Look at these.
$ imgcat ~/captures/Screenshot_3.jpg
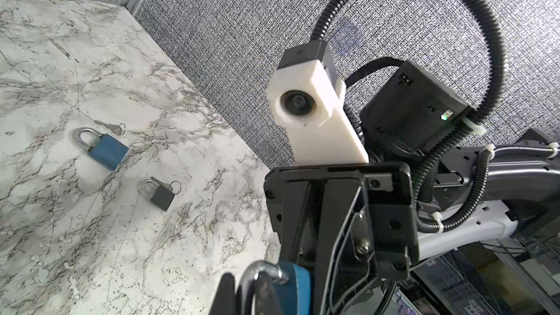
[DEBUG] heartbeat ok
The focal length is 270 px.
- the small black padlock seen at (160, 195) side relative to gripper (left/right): left
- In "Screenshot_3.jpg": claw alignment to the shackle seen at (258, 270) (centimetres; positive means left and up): [-0.7, 0.4]
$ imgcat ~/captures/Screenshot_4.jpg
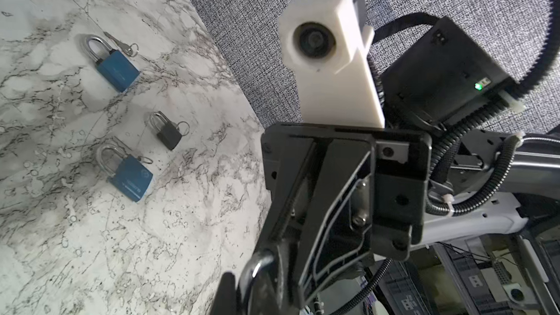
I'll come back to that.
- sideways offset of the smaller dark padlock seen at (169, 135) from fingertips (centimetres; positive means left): 9.5
